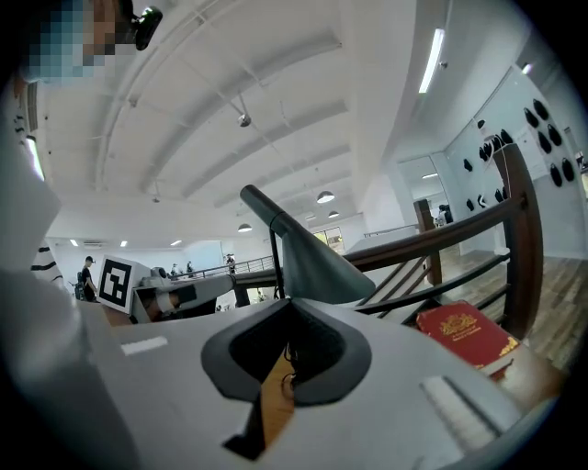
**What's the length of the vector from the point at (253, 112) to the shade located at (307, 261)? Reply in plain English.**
They're about 3.18 m apart.

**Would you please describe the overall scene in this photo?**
This is a wide-angle view of a bright indoor space with a white ceiling, seen across a pale surface with a dark grey lamp on it. A dark wooden piece of furniture with a curved rail stands behind, and a red book-like item with gold markings lies to the right. A few people are visible in the background, and round black items are mounted on the wall at the right.

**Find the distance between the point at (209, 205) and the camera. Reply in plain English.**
It's roughly 5.31 m from the lens.

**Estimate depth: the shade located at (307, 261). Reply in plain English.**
Somewhere near 0.22 m.

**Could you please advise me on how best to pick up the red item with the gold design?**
Please grip it gently by its opposite edges and keep it level, so the cover doesn't get bent or scratched.

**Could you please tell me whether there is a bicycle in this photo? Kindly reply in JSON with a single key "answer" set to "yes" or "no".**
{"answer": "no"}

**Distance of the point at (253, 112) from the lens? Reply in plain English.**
It's about 2.18 m away.

